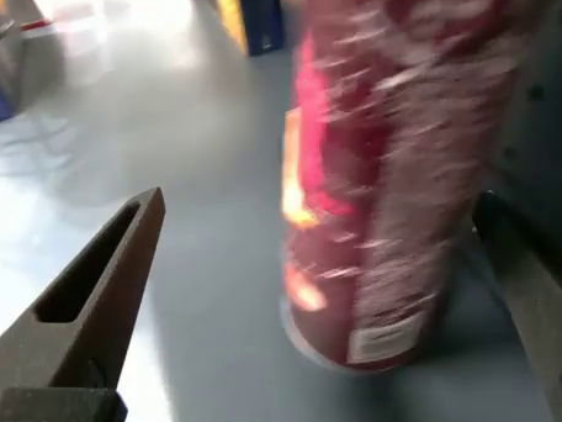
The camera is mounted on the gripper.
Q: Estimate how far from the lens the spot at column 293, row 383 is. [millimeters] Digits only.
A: 177
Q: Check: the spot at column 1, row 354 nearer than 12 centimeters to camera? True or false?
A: true
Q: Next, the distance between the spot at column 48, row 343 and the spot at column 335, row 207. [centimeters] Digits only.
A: 6.8
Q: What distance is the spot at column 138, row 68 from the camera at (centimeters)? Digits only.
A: 40.4
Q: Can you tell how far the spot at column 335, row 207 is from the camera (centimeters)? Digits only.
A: 10.3
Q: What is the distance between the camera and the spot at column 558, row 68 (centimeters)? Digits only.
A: 12.3
